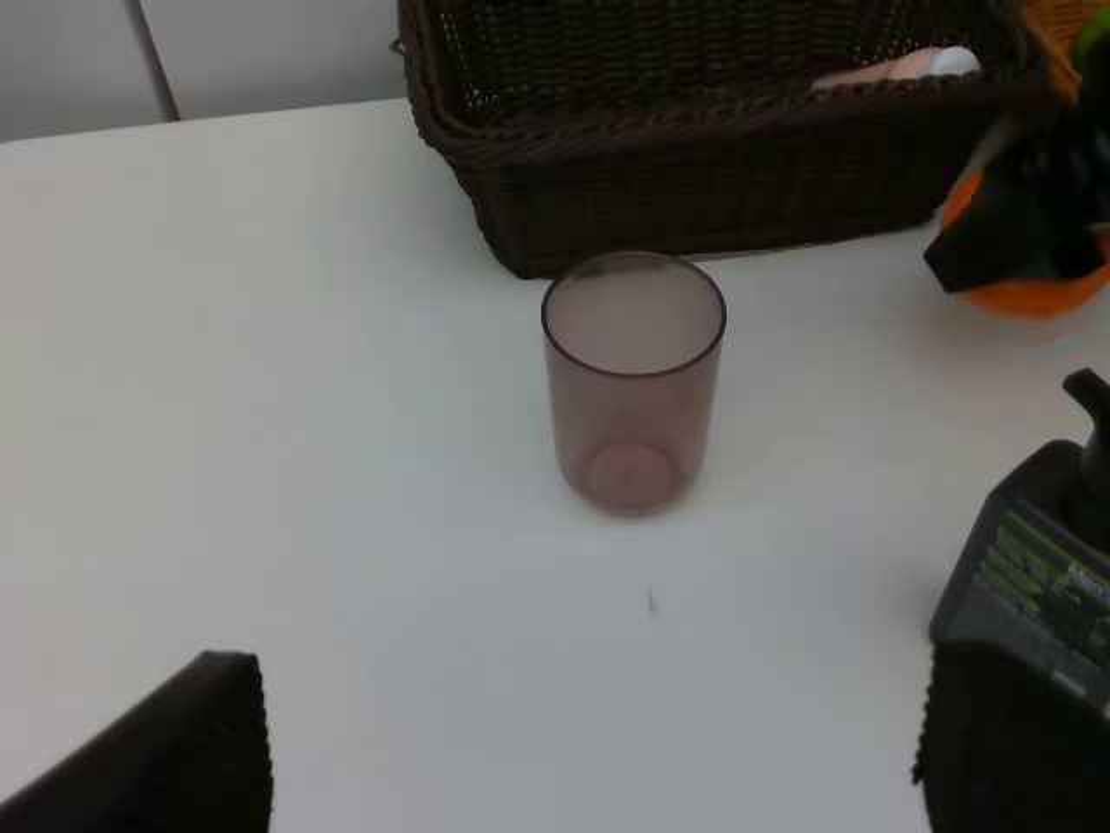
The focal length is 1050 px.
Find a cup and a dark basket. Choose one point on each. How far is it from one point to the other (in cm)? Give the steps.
Cup: at (633, 320), depth ~ 42.8 cm
Dark basket: at (599, 125), depth ~ 46.6 cm
Offset across the image ~ 9.0 cm
Depth offset = 46.6 - 42.8 = 3.8 cm
Distance = sqrt(offset across the image**2 + depth offset**2) = sqrt(9.0**2 + 3.8**2) = 9.8 cm
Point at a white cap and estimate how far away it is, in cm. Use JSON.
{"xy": [954, 61], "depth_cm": 51.2}
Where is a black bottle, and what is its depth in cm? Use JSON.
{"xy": [1027, 590], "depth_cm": 34.8}
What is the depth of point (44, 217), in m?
0.603
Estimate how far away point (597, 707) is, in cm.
40.1
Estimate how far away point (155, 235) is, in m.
0.590
